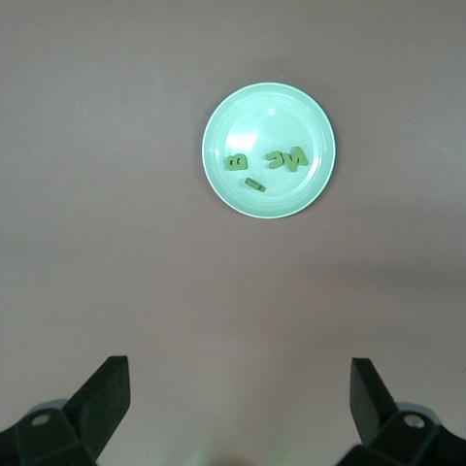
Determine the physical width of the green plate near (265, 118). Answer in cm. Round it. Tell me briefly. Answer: The estimated width of the green plate near (265, 118) is 20 centimetres.
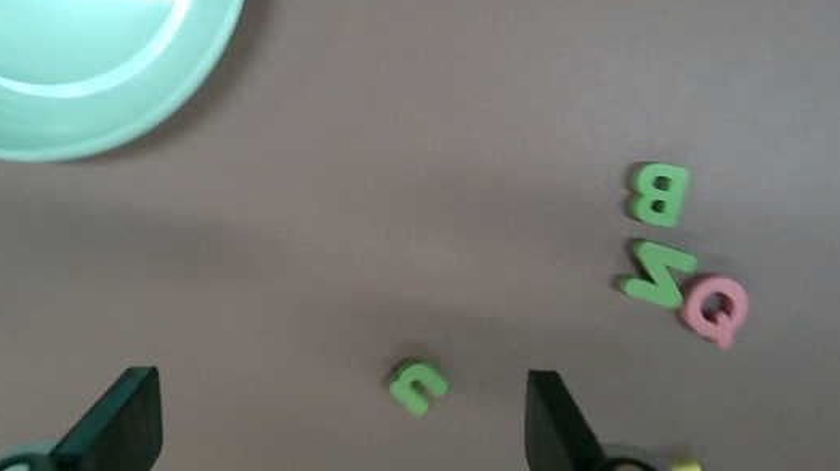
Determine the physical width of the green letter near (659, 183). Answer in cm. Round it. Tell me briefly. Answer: The estimated width of the green letter near (659, 183) is 3 centimetres.
